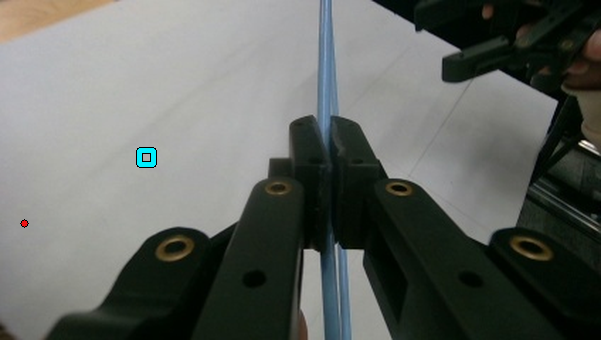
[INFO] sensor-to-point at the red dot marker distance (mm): 220
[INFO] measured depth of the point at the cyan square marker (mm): 264
